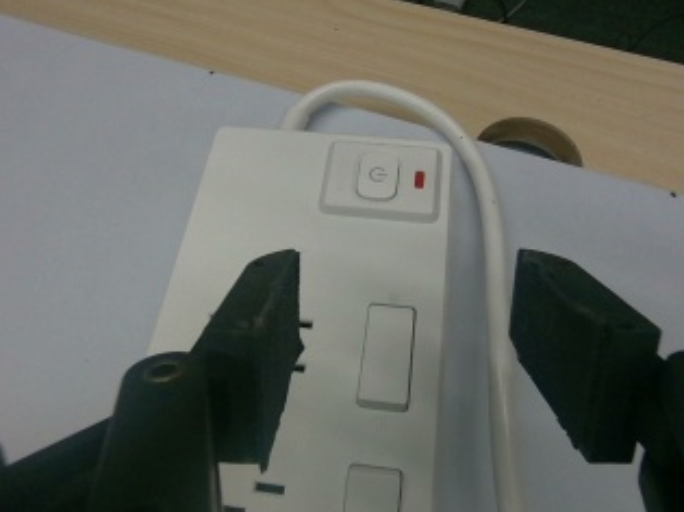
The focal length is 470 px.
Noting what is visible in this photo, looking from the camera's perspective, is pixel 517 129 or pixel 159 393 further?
pixel 517 129

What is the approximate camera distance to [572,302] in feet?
0.249

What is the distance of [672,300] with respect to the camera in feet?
0.513

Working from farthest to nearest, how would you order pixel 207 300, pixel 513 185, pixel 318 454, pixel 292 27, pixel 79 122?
pixel 292 27 > pixel 79 122 > pixel 513 185 > pixel 207 300 > pixel 318 454

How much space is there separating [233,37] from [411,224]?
0.174 metres

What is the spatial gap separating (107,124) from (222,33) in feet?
0.298

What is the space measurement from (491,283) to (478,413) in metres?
0.041

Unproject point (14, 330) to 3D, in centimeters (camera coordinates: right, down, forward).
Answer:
(-11.6, 2.7, 17.1)

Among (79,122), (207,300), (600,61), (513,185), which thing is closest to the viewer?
(207,300)

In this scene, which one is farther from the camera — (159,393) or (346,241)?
(346,241)

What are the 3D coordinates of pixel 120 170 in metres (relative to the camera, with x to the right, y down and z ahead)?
(-0.091, -0.035, 0.198)

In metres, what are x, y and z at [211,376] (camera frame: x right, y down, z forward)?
(-0.019, 0.017, 0.069)

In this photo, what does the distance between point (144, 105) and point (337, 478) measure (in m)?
0.177

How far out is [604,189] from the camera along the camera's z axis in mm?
175

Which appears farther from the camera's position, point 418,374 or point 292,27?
point 292,27

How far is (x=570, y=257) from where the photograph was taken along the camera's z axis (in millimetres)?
165

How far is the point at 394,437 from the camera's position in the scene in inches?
4.85

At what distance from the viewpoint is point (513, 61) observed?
0.779 feet

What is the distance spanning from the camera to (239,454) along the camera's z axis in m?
0.070

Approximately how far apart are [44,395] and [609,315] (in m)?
0.171

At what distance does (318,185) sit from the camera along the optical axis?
0.158 metres

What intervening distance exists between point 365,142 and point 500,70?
0.116m

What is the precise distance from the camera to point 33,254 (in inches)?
7.25
